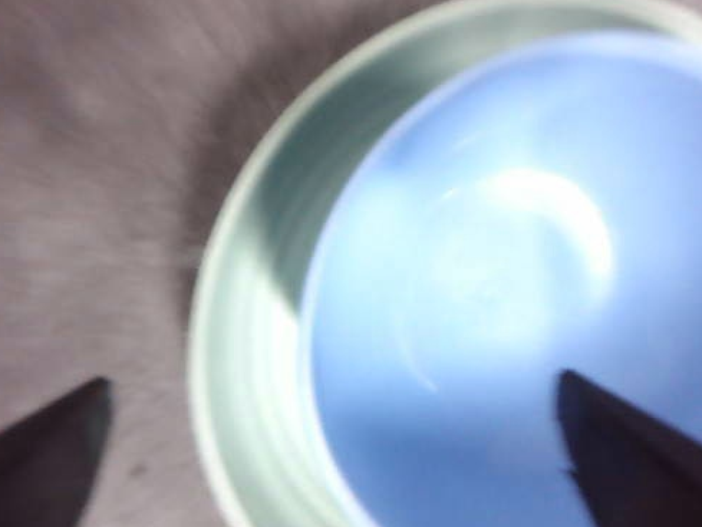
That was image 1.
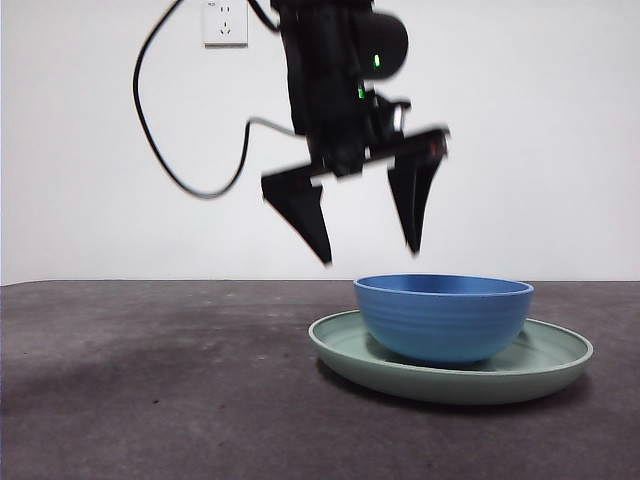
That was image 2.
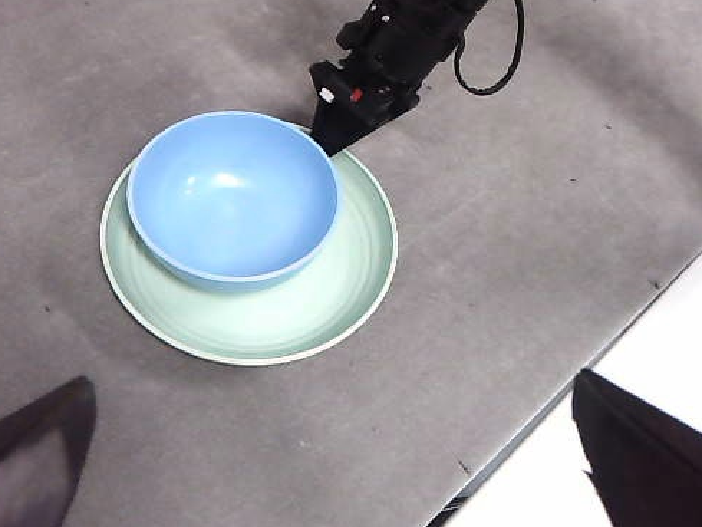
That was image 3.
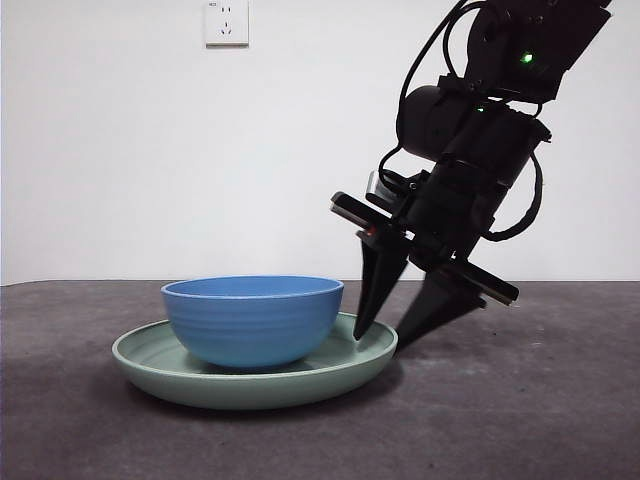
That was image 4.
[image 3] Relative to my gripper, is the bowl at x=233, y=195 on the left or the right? left
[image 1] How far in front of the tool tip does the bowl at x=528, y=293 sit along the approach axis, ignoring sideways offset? 3.2 inches
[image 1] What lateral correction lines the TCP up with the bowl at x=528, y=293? right by 2.3 inches
